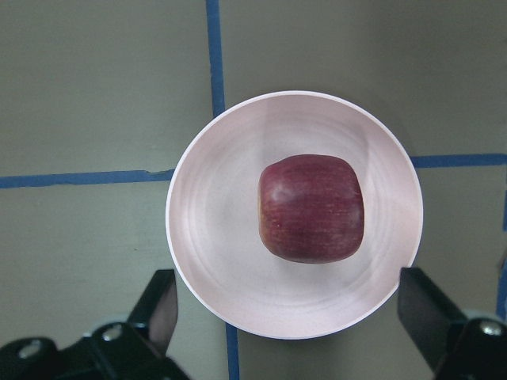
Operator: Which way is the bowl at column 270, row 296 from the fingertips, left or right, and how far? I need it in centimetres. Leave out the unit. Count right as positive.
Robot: -0.6
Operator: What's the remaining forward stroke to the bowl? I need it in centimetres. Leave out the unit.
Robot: 14.5
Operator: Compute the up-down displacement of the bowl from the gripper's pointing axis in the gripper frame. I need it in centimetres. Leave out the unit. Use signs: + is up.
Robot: -8.5
